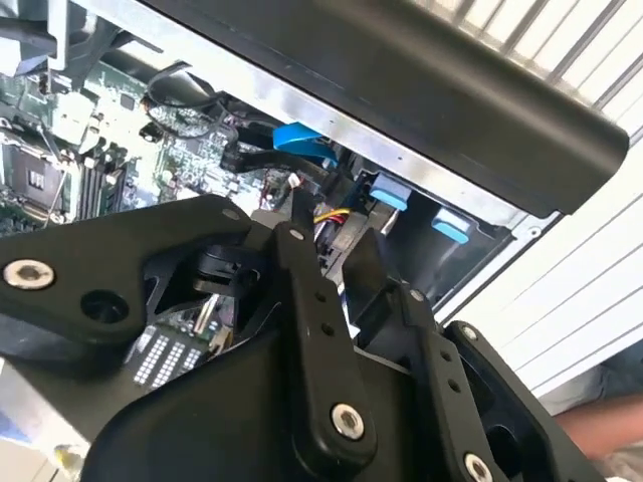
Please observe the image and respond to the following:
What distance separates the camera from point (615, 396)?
70.3cm

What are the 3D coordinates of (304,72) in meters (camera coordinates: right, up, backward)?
(-0.005, 0.057, -0.134)

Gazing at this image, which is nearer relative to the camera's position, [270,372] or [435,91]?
[270,372]

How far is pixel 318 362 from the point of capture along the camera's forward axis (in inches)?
2.84

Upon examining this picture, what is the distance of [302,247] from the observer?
111mm

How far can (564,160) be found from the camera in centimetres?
13.7

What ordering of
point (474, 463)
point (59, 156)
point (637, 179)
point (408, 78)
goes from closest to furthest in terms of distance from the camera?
point (474, 463), point (408, 78), point (637, 179), point (59, 156)

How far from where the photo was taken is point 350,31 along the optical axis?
0.411 ft

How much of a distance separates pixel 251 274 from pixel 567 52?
274 millimetres

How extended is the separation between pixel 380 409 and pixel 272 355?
0.024 meters

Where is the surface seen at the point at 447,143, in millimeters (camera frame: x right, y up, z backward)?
(45, 34, -140)

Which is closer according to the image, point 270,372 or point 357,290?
point 270,372

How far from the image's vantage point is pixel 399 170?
150mm

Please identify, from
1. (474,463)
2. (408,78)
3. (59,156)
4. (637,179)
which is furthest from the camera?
(59,156)

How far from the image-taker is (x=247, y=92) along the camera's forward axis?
0.142 metres

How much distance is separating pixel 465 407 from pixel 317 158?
0.521 feet

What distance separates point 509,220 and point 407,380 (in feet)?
0.306

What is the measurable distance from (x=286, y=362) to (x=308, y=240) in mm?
46

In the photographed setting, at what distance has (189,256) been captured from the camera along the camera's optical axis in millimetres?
101

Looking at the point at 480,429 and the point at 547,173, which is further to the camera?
the point at 547,173

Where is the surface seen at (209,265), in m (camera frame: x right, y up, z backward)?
(-0.030, -0.007, -0.106)

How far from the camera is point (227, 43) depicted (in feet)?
0.435

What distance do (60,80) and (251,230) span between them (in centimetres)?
11.9
